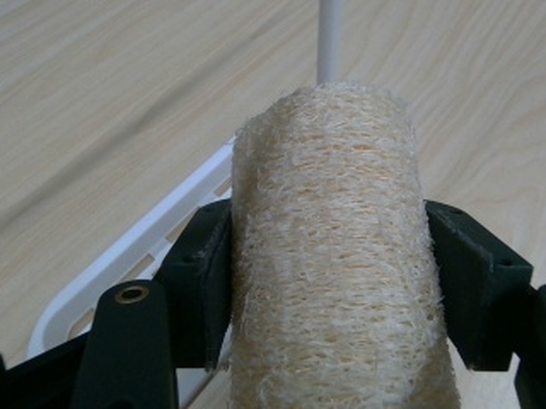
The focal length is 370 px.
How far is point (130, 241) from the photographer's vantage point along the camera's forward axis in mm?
162

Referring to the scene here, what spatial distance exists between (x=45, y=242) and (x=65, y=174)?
3.9cm

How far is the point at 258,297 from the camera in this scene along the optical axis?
0.063 meters

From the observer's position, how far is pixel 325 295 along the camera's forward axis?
5.8cm

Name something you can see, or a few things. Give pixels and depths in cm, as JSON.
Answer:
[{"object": "rack", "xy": [326, 40], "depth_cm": 13.6}, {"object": "loofah roll", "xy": [330, 256], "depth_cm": 6.0}]

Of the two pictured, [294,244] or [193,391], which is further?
[193,391]

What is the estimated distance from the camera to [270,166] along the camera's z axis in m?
0.069

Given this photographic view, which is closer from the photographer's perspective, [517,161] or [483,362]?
[483,362]

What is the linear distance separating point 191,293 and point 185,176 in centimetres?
13.4

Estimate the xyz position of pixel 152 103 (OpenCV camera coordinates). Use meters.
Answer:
(-0.070, -0.059, 0.221)

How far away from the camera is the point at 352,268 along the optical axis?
59mm

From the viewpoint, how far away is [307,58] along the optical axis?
0.232 m

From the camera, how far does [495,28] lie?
241 mm

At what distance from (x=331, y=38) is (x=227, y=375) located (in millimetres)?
136

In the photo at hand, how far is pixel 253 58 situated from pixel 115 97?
0.284ft

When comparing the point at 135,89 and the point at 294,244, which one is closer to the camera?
the point at 294,244

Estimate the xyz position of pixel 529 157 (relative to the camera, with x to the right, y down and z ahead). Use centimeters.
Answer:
(13.7, -2.5, 18.9)

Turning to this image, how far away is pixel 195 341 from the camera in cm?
7.1
